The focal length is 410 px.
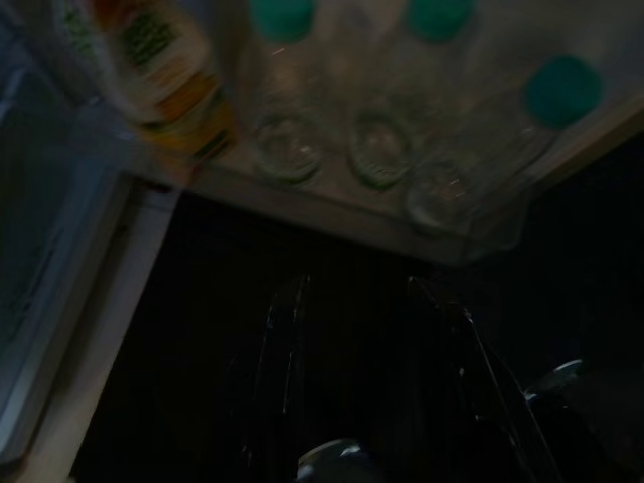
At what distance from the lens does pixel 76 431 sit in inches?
16.49

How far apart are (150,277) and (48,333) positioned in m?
0.106

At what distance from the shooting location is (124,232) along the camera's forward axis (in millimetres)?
448

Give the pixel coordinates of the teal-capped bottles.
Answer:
[382,151]

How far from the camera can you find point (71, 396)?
425 mm

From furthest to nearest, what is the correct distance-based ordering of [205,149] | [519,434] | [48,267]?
[48,267] > [205,149] > [519,434]

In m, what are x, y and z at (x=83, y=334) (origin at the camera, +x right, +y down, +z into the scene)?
(-0.261, 0.101, 0.435)

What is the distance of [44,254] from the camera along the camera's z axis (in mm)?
366

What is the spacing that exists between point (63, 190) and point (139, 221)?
0.313 ft

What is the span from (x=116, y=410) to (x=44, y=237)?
0.198m

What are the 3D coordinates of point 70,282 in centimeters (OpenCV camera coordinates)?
(-25.2, 4.1, 40.0)

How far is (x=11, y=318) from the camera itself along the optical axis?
0.353 metres

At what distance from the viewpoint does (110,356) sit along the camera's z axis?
0.435m

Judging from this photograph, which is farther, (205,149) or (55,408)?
(55,408)

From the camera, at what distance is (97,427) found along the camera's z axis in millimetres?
425

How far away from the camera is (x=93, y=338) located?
1.428 feet

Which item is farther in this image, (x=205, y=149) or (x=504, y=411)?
(x=205, y=149)

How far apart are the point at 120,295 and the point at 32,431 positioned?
154mm
